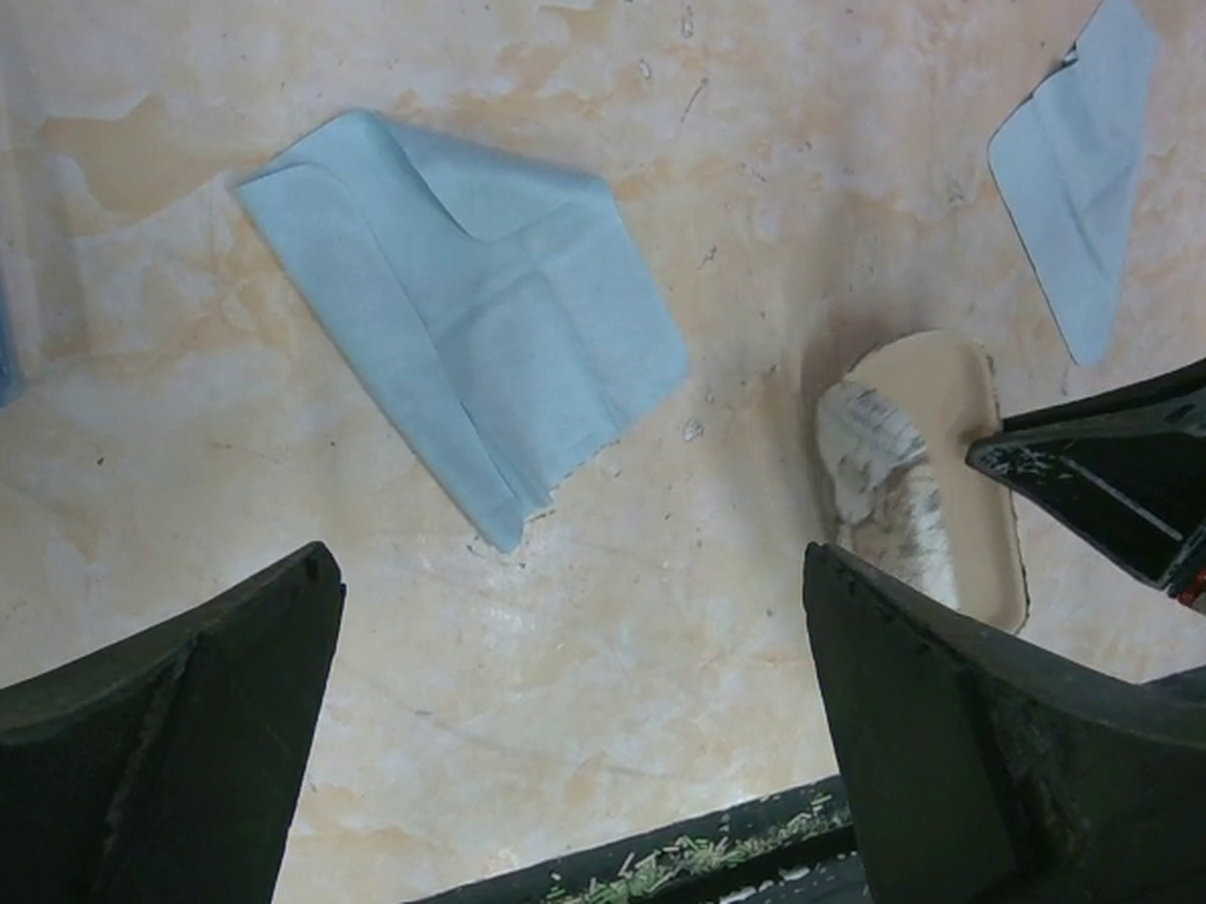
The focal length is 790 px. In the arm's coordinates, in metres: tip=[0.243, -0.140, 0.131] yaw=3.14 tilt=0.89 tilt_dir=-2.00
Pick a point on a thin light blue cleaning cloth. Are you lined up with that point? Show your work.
Thin light blue cleaning cloth: at (479, 280)
Where the gripper would land if it went straight down: (411, 494)
Offset right in the image ≈ 0.023 m
Offset up in the image ≈ 0.069 m
Image right, in the arm's axes = (cos(yaw), sin(yaw)) = (cos(3.14), sin(3.14)) = (-1.000, 0.002)
Image up, in the arm's axes = (-sin(yaw), cos(yaw)) = (-0.002, -1.000)
Move = offset right * image right + offset up * image up = 0.023 * (-1.000, 0.002) + 0.069 * (-0.002, -1.000) = (-0.023, -0.069) m
Goal = tip + move = (0.243, -0.140) + (-0.023, -0.069) = (0.220, -0.209) m
Distance to move = sqrt((-0.023)^2 + (-0.069)^2) = 0.073 m
Lined up (within 0.02 m)? 0.073 >= 0.02, so no
